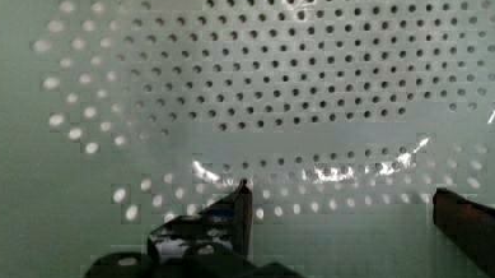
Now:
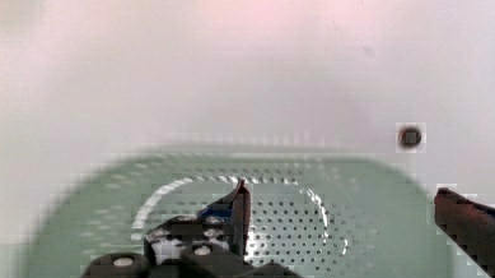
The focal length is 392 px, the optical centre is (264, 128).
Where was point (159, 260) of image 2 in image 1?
on the gripper
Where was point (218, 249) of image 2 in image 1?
on the gripper
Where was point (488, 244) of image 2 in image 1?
on the gripper
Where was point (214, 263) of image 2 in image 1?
on the gripper
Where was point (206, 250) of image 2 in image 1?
on the gripper
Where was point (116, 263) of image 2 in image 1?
on the gripper
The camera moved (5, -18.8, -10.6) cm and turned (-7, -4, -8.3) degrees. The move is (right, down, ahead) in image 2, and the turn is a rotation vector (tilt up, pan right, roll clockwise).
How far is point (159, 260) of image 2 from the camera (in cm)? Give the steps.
In image 1: it moves with the camera, so can't triangulate
Depth by eye ≈ 10.5 cm
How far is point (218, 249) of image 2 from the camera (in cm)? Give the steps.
In image 1: it moves with the camera, so can't triangulate
Depth by eye ≈ 10.4 cm
